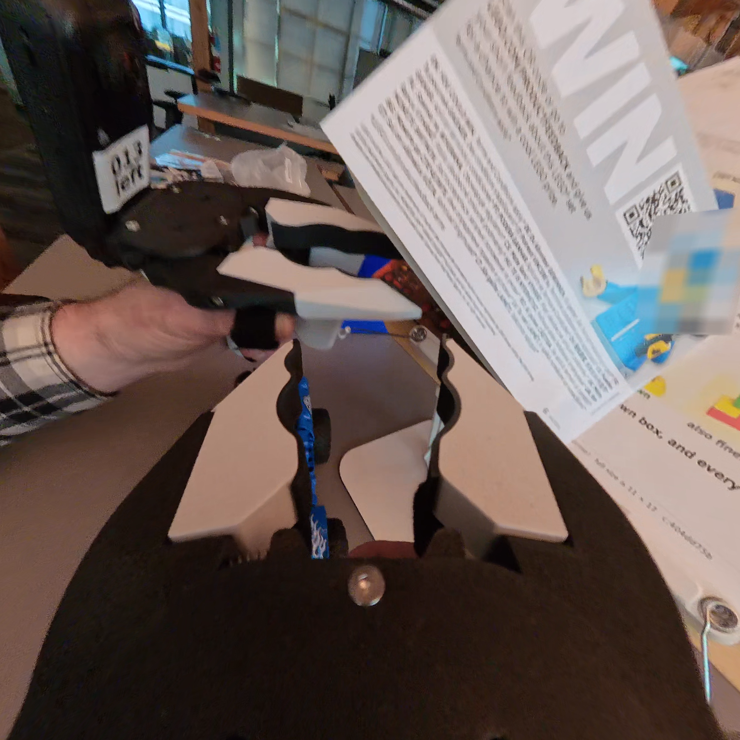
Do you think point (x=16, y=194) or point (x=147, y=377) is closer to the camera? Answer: point (x=147, y=377)
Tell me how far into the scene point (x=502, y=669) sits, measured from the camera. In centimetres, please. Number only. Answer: 4
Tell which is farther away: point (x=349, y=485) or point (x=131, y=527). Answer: point (x=349, y=485)
